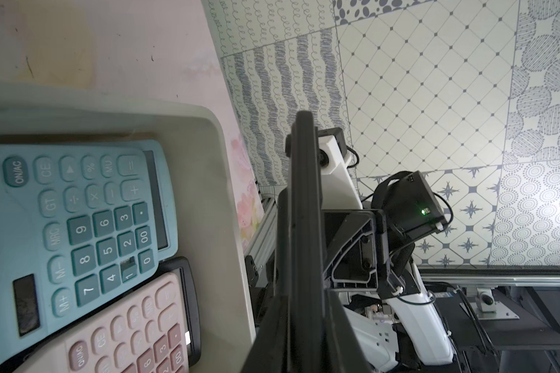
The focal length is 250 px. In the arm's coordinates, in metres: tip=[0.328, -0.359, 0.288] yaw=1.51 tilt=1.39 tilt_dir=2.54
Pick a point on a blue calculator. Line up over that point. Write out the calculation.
Blue calculator: at (68, 220)
Spot straight below the gripper: (12, 313)
Gap right in the image ≈ 0.005 m
Gap up in the image ≈ 0.055 m
Image right, in the arm's axes = (cos(yaw), sin(yaw)) = (cos(1.51), sin(1.51)) = (0.061, 0.998)
Image up, in the arm's axes = (-sin(yaw), cos(yaw)) = (-0.998, 0.061)
Move = gap right × image right + gap up × image up = 0.005 × (0.061, 0.998) + 0.055 × (-0.998, 0.061) = (-0.055, 0.008) m
Goal = tip + move = (0.328, -0.359) + (-0.055, 0.008) = (0.273, -0.351) m
Distance to move = √((-0.055)² + 0.008²) = 0.056 m
Lined up before moving (within 0.02 m)? 0.056 ≥ 0.02, so no
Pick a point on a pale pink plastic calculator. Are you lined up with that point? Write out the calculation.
Pale pink plastic calculator: at (122, 352)
Spot straight below the gripper: (12, 313)
Gap right in the image ≈ 0.083 m
Gap up in the image ≈ -0.024 m
Image right, in the arm's axes = (cos(yaw), sin(yaw)) = (cos(1.51), sin(1.51)) = (0.061, 0.998)
Image up, in the arm's axes = (-sin(yaw), cos(yaw)) = (-0.998, 0.061)
Move = gap right × image right + gap up × image up = 0.083 × (0.061, 0.998) + (-0.024) × (-0.998, 0.061) = (0.029, 0.081) m
Goal = tip + move = (0.328, -0.359) + (0.029, 0.081) = (0.357, -0.278) m
Distance to move = √(0.029² + 0.081²) = 0.086 m
Lined up (within 0.02 m)? 0.086 ≥ 0.02, so no
